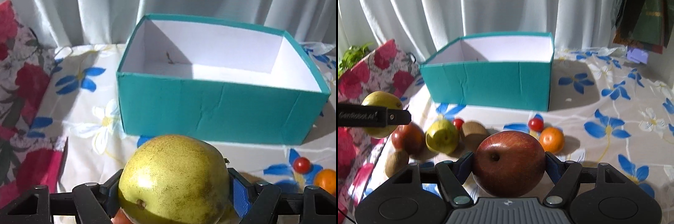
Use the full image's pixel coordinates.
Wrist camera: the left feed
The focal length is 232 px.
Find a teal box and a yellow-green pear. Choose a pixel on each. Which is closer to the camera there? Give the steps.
Teal box: pixel (206, 110), depth ≈ 29.3 cm
Yellow-green pear: pixel (175, 184), depth ≈ 10.4 cm
Compare the depths: 10.4 < 29.3
Answer: yellow-green pear
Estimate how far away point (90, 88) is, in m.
0.406
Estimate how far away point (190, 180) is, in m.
0.105
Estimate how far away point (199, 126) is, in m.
0.315
